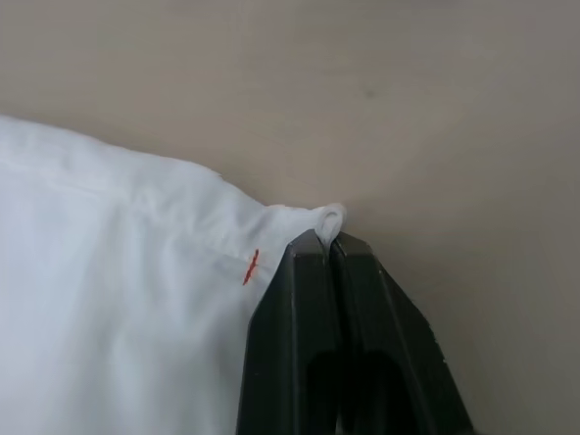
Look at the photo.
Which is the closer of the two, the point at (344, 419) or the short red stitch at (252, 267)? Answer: The point at (344, 419)
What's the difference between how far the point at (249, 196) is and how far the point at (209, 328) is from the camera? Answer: About 0.8 inches
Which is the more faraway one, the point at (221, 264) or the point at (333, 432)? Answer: The point at (221, 264)
